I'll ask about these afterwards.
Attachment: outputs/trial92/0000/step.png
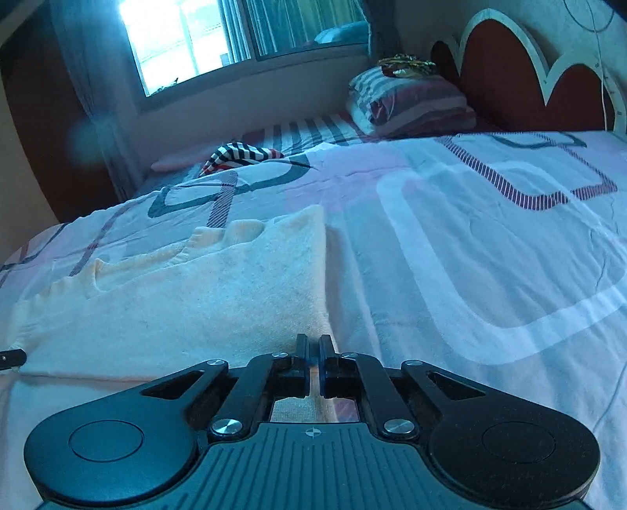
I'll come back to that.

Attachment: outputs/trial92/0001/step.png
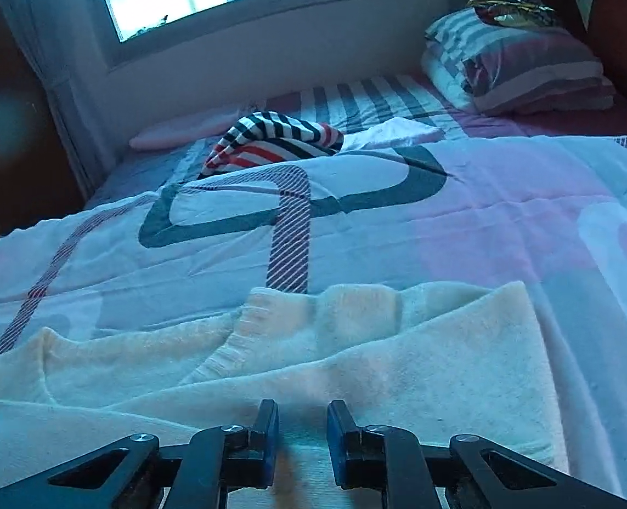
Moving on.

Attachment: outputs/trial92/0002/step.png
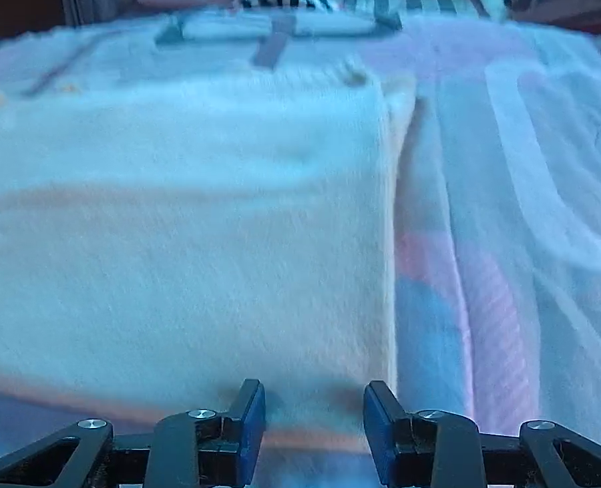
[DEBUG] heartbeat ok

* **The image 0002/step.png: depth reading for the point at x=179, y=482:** 6.8 cm
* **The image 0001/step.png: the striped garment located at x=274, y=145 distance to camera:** 77.7 cm
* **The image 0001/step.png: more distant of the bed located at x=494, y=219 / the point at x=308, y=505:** the bed located at x=494, y=219
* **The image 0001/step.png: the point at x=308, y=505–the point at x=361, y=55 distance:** 178.1 cm
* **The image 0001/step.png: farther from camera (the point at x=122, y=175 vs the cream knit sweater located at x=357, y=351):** the point at x=122, y=175
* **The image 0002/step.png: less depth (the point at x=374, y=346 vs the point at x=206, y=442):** the point at x=206, y=442
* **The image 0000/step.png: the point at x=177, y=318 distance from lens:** 20.8 cm
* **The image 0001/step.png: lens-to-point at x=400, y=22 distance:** 152.8 cm
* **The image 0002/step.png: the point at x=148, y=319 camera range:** 19.1 cm
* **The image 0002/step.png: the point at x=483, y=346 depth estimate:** 17.4 cm
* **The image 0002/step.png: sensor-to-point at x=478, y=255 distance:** 20.9 cm
